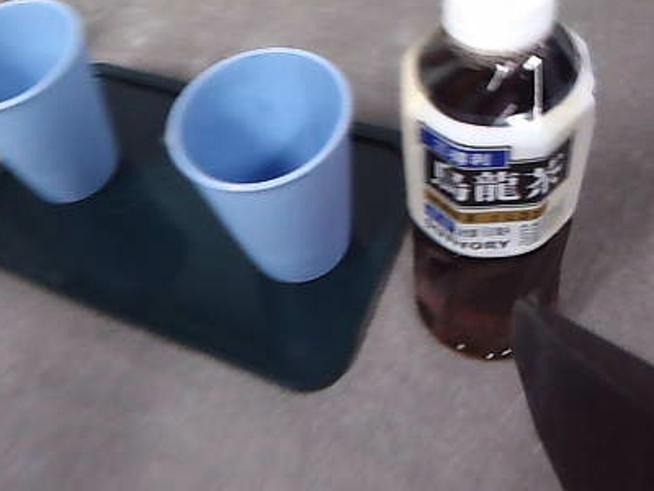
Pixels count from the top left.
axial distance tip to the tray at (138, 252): 10.6 inches
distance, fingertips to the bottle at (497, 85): 5.4 inches
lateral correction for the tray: Left
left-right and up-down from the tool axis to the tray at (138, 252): 2.3 inches left and 5.4 inches down
